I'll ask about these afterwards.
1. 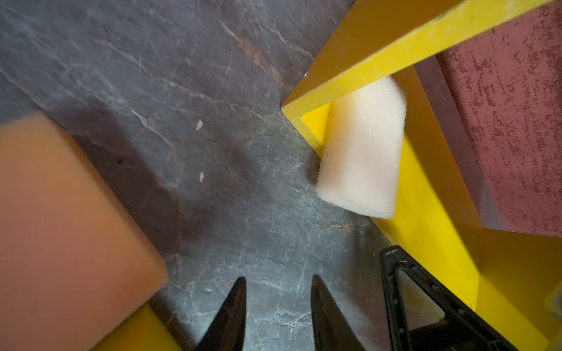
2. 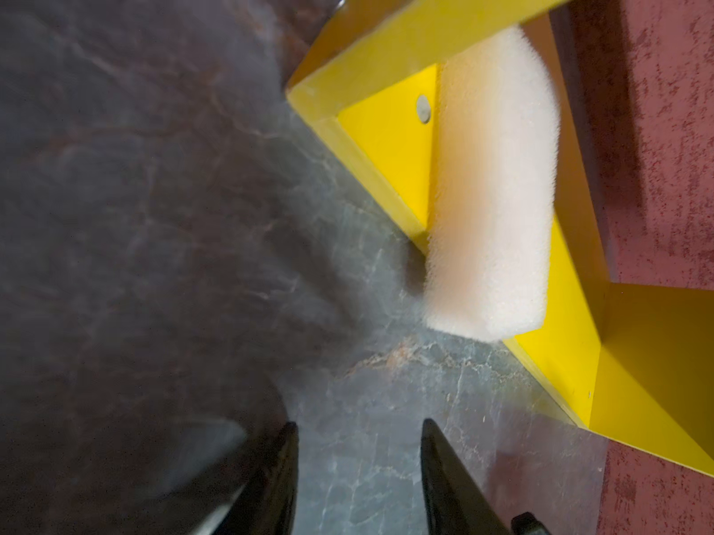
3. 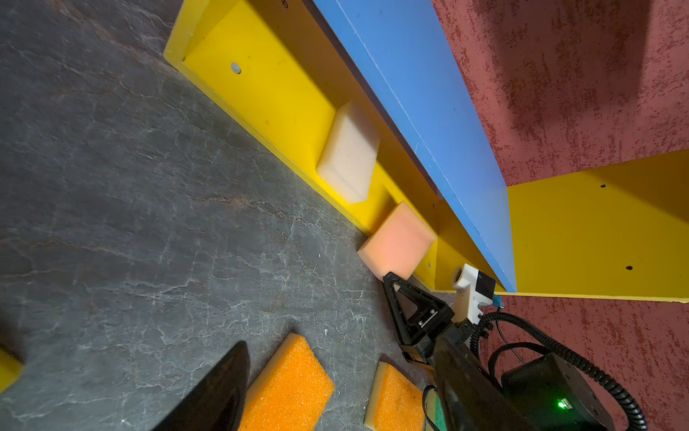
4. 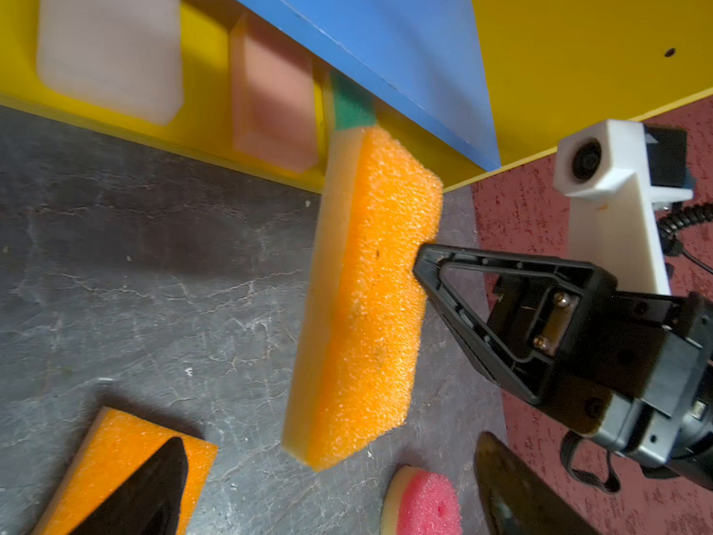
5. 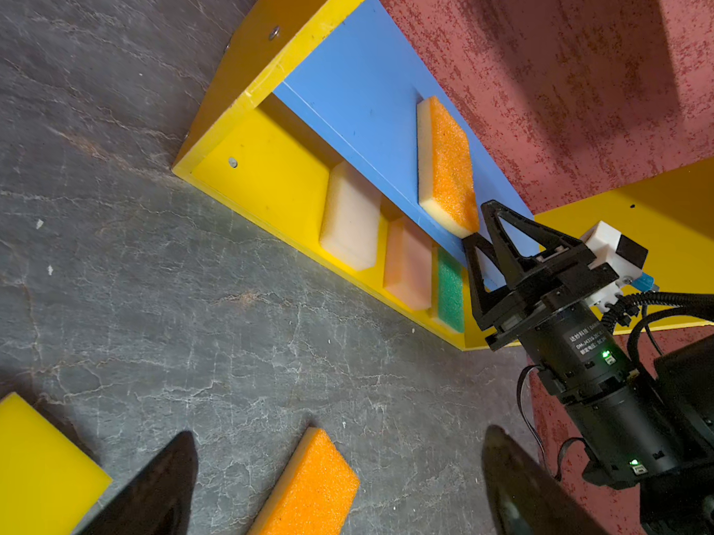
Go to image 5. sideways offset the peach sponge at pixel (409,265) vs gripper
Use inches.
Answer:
3.8 inches right
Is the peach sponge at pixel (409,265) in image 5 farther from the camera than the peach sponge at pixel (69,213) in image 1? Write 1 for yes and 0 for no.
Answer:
1
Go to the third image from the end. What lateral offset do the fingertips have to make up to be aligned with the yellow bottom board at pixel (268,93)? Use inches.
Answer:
2.9 inches left
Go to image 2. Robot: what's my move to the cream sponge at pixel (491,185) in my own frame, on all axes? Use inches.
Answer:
2.0 inches right / 2.4 inches up / 2.1 inches forward
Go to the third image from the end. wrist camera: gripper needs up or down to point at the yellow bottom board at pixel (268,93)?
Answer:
up
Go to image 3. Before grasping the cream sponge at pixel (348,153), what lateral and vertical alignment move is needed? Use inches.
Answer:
0.4 inches right / 0.7 inches up
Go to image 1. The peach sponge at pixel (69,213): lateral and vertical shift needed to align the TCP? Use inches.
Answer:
2.8 inches left / 1.8 inches up
